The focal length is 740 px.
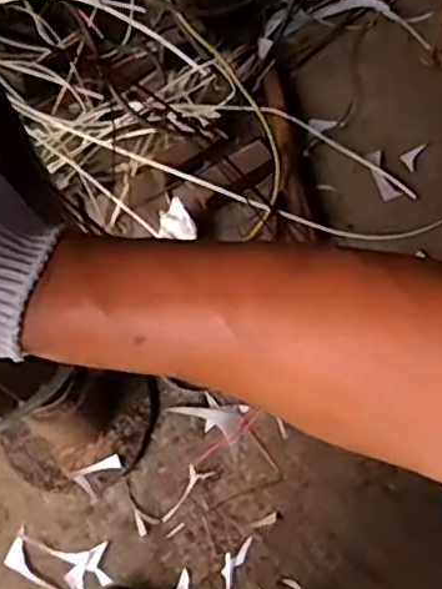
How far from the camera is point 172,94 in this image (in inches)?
46.90

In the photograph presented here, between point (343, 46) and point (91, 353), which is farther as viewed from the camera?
point (343, 46)

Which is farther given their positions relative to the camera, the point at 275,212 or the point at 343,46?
the point at 343,46

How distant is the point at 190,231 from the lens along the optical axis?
106.9 cm

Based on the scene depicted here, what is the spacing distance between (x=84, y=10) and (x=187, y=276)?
0.917m

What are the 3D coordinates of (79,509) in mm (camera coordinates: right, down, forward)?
(-175, 266, 949)

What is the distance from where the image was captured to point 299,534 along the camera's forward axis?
912mm

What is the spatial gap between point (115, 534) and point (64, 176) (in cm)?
51.5

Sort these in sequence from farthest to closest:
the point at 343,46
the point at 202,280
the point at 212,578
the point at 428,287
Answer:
1. the point at 343,46
2. the point at 212,578
3. the point at 202,280
4. the point at 428,287

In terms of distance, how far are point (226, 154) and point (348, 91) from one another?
21.8cm

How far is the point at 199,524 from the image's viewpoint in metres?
0.934

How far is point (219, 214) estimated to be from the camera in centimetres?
110.5

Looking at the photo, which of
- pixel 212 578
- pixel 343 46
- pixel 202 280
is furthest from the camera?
pixel 343 46

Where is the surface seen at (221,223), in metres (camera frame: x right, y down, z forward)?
(0.001, -0.107, 1.111)

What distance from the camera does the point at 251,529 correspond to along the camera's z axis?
3.036ft

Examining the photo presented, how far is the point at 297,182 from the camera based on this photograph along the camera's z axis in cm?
107.5

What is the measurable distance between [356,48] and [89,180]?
519 millimetres

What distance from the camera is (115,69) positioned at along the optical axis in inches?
47.00

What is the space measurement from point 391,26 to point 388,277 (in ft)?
3.469

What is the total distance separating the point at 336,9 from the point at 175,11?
32.1 cm

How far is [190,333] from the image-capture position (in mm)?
315

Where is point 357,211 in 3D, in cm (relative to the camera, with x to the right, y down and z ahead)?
(20.5, -12.5, 110.0)
